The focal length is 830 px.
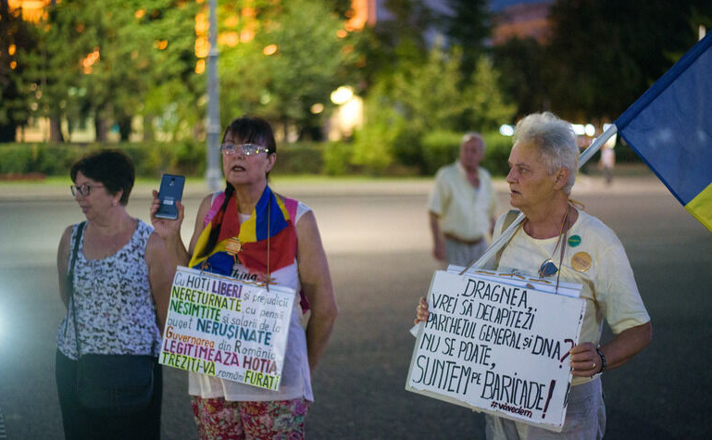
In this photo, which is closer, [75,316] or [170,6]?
[75,316]

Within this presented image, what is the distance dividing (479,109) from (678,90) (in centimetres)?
3722

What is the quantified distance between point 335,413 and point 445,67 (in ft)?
118

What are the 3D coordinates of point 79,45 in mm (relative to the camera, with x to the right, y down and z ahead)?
(-10364, -6520, 31190)

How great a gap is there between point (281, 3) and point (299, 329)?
1620 inches

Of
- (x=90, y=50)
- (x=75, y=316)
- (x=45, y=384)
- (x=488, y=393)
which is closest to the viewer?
(x=488, y=393)

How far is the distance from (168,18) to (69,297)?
114ft

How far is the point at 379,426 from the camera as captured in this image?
5383mm

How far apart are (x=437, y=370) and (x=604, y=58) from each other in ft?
178

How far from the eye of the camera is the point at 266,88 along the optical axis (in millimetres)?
40131

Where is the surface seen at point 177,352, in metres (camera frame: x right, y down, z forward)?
(-0.69, 0.51, 3.24)

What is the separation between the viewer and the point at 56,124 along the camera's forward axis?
3137cm

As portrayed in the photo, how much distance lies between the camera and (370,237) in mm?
14860

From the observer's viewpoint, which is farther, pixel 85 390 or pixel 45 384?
pixel 45 384

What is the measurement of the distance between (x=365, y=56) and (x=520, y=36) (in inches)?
1065

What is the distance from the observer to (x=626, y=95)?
177ft

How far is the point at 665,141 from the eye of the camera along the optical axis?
3296 millimetres

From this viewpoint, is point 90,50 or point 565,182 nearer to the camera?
point 565,182

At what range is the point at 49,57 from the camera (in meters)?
30.6

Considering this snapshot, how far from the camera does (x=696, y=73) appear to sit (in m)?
3.31

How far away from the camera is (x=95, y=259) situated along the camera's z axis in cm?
342

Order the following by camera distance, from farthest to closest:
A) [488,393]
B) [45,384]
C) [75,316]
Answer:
1. [45,384]
2. [75,316]
3. [488,393]

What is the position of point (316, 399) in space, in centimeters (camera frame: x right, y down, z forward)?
(-28, 128, 592)
